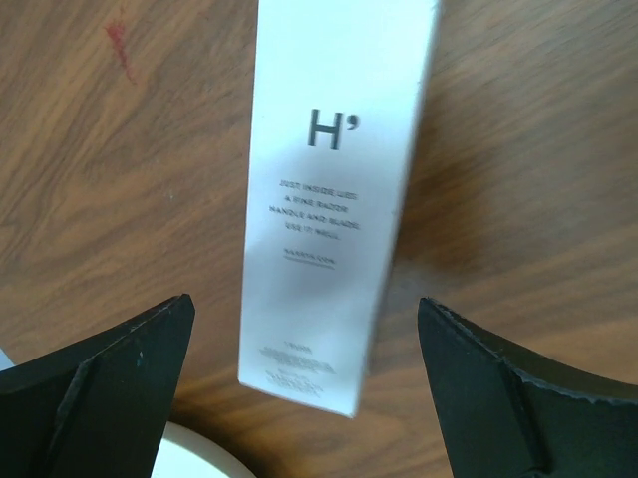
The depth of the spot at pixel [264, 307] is 6.1 inches.
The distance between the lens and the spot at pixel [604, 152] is 5.5 inches.
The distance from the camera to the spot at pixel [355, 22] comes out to 4.4 inches.
